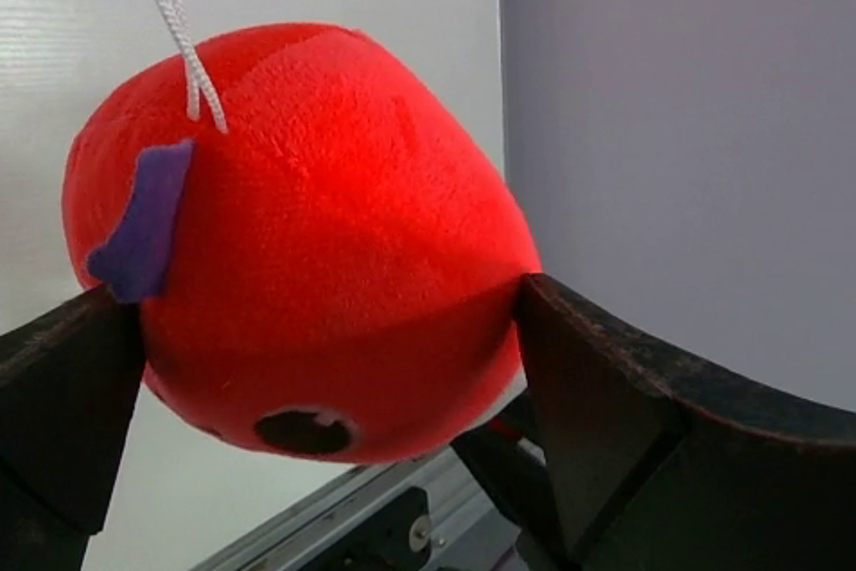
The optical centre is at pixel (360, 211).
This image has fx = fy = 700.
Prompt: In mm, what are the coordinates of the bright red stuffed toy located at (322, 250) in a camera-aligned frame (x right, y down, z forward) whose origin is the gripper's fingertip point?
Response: (-1, -9, -25)

